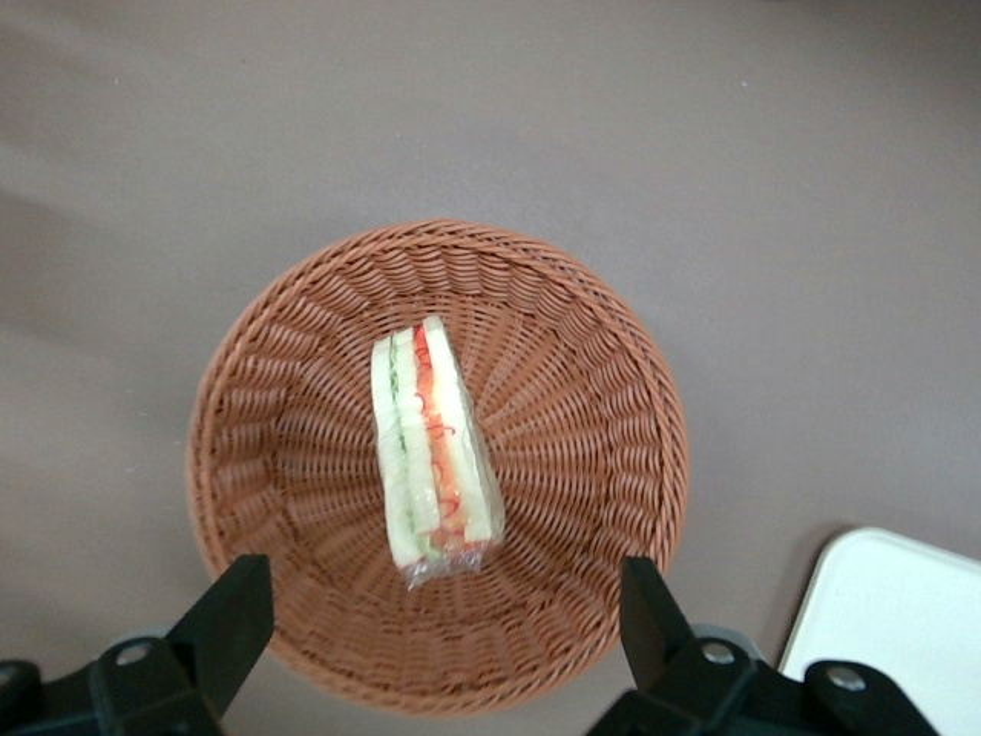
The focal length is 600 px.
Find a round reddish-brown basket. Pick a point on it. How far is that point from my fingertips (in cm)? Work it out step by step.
Where the fingertips would meet: pixel (450, 566), depth ~ 16.3 cm
Round reddish-brown basket: pixel (577, 407), depth ~ 38.9 cm
Forward = object depth - fingertip depth = 38.9 - 16.3 = 22.6 cm
Right of the fingertips ~ 6.6 cm
Down from the fingertips ~ -3.2 cm
Total distance = sqrt(forward**2 + right**2 + down**2) = sqrt(22.6**2 + 6.6**2 + (-3.2)**2) = 23.8 cm
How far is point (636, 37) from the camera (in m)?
0.393
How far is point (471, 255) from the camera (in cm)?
34.7
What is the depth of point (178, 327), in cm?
39.2
